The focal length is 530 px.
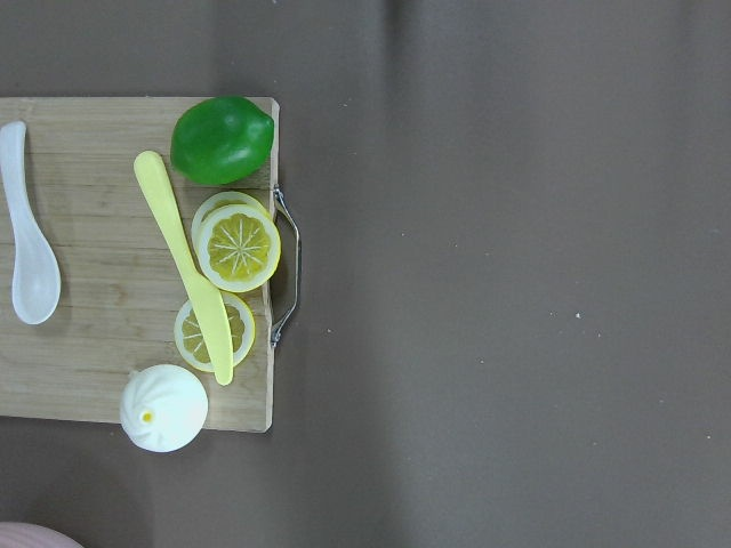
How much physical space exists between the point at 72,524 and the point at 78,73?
1.144 ft

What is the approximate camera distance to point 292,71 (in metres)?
0.383

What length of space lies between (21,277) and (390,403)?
281 mm

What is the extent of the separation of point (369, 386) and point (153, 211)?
7.83 inches

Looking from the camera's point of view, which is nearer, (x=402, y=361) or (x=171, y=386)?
(x=171, y=386)

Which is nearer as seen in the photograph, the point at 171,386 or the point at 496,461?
the point at 171,386

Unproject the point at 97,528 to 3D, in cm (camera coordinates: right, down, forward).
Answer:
(-20.9, 19.9, 40.8)

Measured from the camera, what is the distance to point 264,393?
37.8 cm

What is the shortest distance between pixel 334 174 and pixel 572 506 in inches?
11.61

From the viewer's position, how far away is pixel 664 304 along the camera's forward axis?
36.7cm

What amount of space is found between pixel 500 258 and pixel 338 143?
0.470ft

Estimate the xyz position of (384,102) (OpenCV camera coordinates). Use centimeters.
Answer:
(1.3, -12.2, 37.8)

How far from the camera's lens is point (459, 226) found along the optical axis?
37.7cm

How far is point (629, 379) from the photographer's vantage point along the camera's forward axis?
0.371 m

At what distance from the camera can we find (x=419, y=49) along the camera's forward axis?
375 millimetres

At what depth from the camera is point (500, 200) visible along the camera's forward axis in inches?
14.71

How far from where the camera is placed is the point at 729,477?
0.367 metres

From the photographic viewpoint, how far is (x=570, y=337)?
373mm

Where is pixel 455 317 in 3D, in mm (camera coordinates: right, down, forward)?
(64, 33, 380)

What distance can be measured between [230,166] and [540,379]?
0.850 feet
